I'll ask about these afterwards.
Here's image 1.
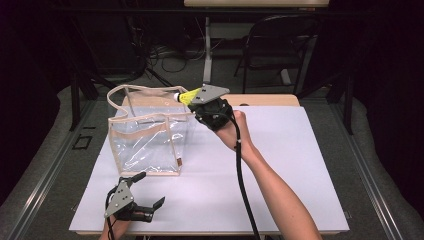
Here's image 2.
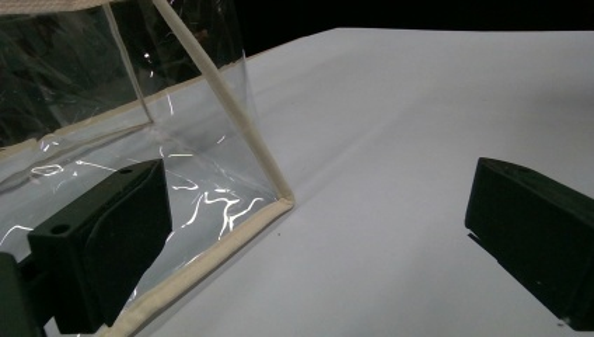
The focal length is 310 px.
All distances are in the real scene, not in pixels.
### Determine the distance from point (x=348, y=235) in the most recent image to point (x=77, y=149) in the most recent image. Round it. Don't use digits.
thirty centimetres

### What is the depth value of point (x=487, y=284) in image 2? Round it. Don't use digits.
fifteen centimetres

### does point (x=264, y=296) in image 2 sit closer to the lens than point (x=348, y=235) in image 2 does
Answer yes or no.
yes

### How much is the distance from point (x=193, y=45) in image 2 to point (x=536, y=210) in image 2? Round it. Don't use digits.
seventeen centimetres

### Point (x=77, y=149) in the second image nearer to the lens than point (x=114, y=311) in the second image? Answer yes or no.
no

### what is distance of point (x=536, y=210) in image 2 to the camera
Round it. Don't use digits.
seven centimetres

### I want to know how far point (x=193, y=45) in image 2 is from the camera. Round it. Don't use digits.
seventeen centimetres

